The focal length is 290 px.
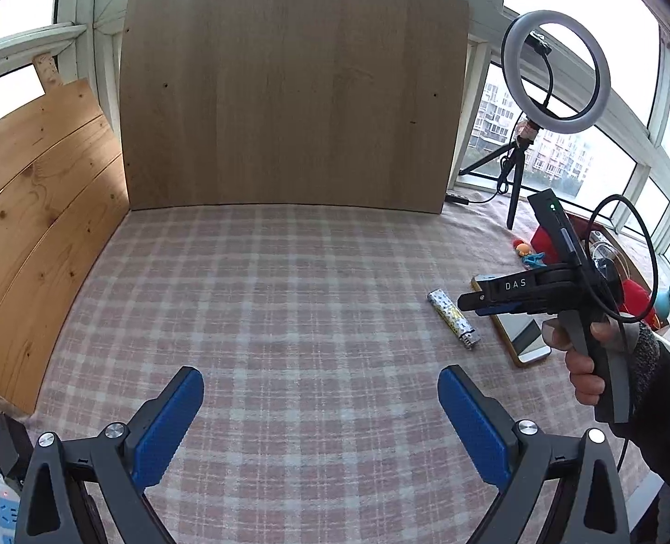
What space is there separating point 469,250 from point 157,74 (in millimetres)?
563

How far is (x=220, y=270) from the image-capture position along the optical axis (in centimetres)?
32.5

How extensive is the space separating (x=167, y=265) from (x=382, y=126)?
365 millimetres

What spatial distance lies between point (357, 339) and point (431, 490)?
166 millimetres

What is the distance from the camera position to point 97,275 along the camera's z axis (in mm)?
290

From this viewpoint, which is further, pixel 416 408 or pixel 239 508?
pixel 416 408

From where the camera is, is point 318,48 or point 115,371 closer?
point 115,371

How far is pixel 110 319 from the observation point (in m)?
0.25

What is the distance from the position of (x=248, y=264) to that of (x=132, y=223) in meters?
0.24

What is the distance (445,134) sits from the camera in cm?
40.7

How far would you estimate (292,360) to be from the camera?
0.26 m

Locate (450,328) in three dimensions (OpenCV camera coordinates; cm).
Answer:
(13.4, 6.4, 30.5)

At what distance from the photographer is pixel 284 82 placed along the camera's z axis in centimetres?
33.8

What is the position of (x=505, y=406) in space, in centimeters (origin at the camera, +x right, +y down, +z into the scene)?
(18.2, 13.8, 23.6)

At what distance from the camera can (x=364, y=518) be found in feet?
0.52

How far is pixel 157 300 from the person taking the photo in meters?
0.28

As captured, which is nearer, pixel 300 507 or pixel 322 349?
pixel 300 507

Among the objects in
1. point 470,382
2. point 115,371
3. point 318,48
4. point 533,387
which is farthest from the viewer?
point 318,48

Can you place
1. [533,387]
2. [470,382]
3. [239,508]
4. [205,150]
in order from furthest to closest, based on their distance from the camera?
[205,150] → [533,387] → [239,508] → [470,382]

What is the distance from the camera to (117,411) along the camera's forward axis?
0.18 metres

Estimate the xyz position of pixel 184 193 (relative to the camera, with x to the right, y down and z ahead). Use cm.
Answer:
(-24.4, -13.1, 40.5)

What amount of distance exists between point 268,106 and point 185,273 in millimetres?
261

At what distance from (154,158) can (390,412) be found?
0.48 meters
